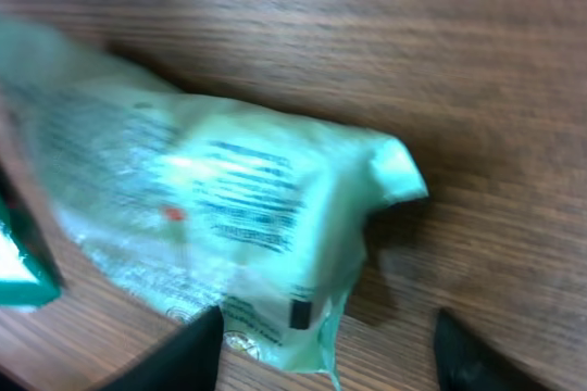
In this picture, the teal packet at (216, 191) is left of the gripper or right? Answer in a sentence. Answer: The teal packet at (216, 191) lies to the gripper's left.
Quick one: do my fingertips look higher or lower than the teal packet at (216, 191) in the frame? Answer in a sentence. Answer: In the frame, the fingertips appear lower than the teal packet at (216, 191).
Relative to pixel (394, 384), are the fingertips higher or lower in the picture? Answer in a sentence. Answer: The fingertips are higher in the picture.
